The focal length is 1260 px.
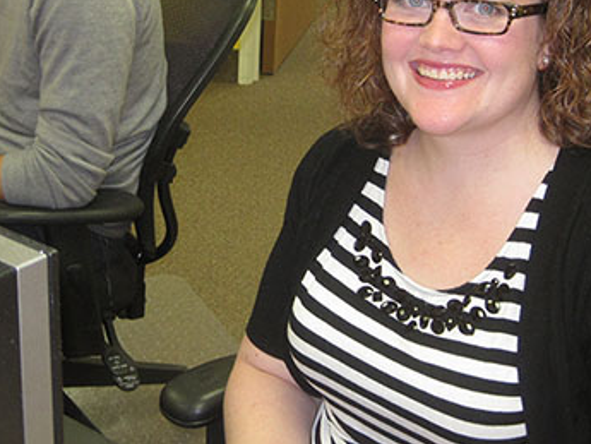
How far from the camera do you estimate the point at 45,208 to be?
194 cm

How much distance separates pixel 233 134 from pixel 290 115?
276mm

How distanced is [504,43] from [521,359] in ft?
0.98

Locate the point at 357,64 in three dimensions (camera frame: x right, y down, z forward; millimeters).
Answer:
(68, -173, 1384)

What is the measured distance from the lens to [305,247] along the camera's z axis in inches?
53.6

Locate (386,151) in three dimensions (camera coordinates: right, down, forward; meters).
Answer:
(0.10, -0.08, 1.37)

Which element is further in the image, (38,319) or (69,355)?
(69,355)

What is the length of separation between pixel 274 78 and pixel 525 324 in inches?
141

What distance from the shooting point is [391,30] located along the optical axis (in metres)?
1.27

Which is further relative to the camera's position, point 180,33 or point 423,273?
point 180,33

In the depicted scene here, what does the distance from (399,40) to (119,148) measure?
90cm

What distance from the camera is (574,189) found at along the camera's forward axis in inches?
47.6

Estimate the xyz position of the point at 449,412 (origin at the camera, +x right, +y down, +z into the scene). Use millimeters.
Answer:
(145, 179, 1212)

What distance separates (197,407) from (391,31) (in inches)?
18.7

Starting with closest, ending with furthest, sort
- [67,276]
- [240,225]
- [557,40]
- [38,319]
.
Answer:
[38,319]
[557,40]
[67,276]
[240,225]

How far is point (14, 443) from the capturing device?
57cm

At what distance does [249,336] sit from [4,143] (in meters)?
0.88

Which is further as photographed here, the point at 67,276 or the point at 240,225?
the point at 240,225

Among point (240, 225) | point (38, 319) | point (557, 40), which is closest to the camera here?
point (38, 319)

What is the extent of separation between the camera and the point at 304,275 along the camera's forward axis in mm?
1348

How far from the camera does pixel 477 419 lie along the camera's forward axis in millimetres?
1202

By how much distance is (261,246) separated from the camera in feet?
11.0

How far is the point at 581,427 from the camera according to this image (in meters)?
1.19
